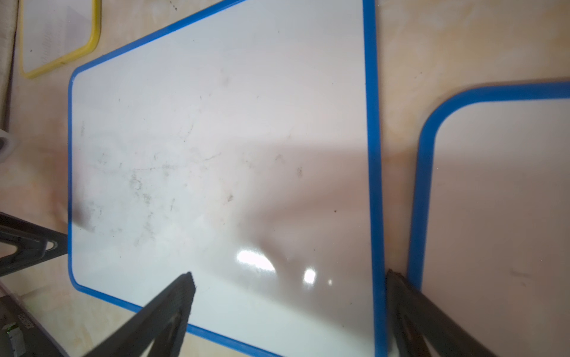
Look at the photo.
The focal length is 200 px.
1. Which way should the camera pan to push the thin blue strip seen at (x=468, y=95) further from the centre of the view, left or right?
left
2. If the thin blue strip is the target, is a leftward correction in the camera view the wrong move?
yes
